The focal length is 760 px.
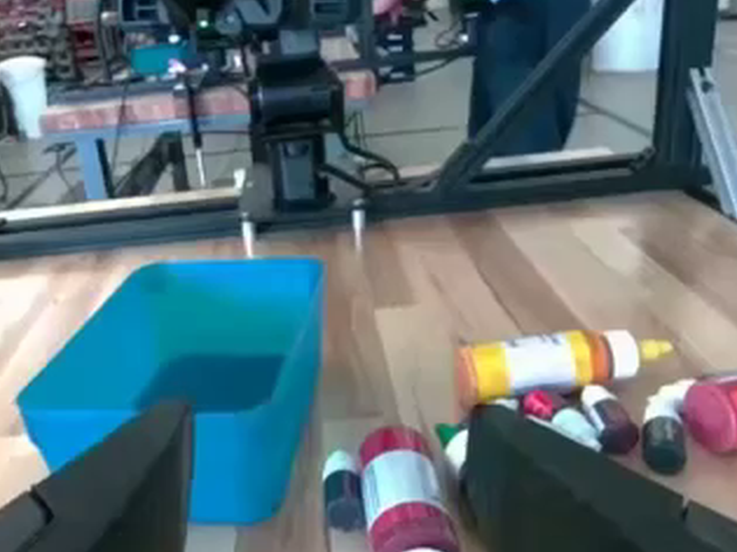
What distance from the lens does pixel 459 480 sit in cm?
37.8

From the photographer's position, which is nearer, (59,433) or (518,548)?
(518,548)

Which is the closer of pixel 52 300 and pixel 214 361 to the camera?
pixel 214 361

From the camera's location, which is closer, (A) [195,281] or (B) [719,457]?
(B) [719,457]

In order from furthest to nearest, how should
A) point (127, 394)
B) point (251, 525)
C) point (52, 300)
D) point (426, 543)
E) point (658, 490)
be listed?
point (52, 300) > point (127, 394) > point (251, 525) > point (426, 543) > point (658, 490)

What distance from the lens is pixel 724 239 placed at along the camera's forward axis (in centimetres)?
66.4

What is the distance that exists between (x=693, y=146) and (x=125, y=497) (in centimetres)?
78.6

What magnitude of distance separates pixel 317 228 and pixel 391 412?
13.75 inches

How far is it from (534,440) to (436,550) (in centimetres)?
22.8

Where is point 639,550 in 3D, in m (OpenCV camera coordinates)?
(0.024, 0.025, 0.070)

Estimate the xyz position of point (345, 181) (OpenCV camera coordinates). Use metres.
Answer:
(-0.026, -0.096, 0.782)

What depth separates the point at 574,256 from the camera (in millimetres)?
655

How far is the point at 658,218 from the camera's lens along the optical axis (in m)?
0.725

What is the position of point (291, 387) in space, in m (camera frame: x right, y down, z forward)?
(-0.039, 0.056, 0.376)

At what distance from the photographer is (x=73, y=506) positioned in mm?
68

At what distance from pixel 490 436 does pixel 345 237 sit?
25.28 inches

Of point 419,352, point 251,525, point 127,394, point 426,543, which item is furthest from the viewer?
point 419,352

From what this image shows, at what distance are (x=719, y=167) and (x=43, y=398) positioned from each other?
0.599 meters

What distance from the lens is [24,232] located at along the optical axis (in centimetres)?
77.4

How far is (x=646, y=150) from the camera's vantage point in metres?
0.815

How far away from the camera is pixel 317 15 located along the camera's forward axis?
541 millimetres

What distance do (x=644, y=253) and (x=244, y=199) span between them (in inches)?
14.76

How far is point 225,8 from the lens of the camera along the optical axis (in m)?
0.519
